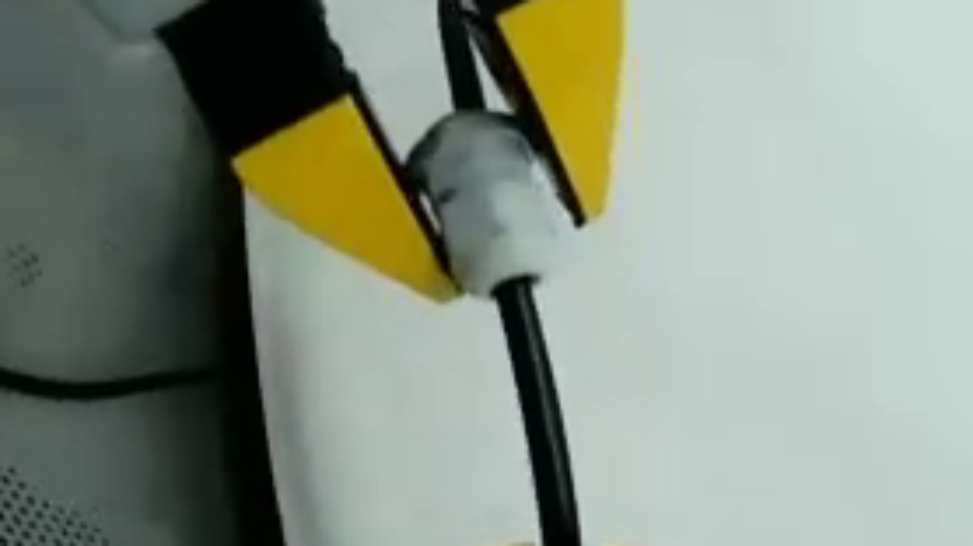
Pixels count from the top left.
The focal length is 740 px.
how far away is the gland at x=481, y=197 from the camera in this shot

Approximately 11.8 cm

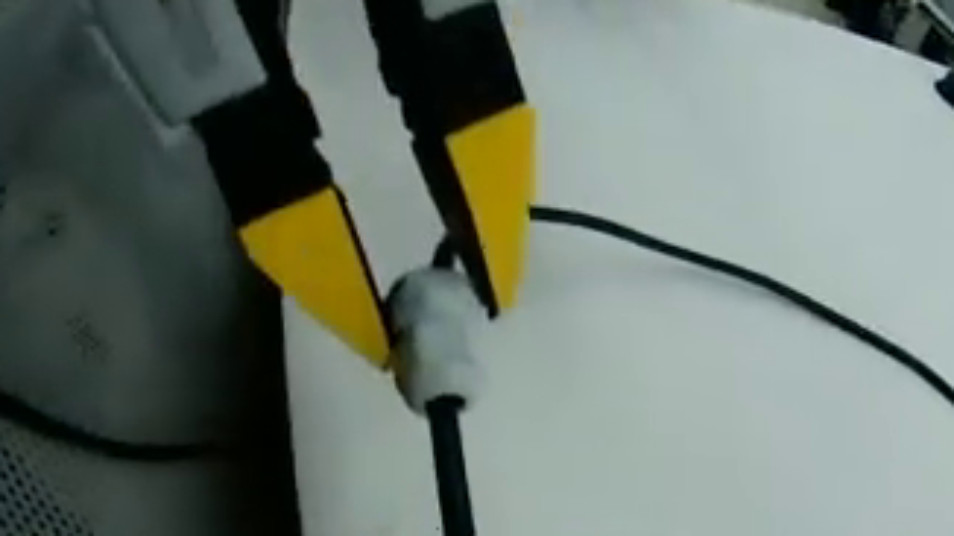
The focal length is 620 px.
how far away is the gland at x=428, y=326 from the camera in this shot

Approximately 12.9 cm

